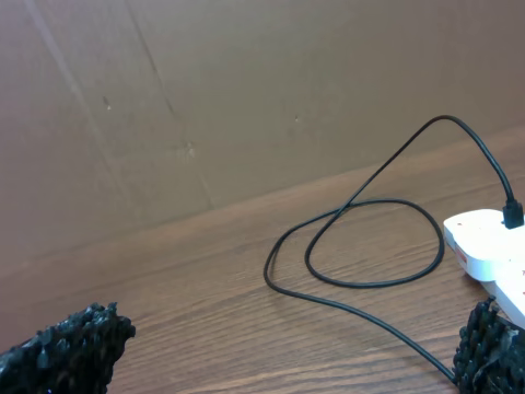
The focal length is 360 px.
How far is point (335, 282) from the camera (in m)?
0.383
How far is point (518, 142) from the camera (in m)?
0.544
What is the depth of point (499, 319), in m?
0.082
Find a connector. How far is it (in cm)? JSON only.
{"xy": [512, 209], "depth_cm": 29.2}
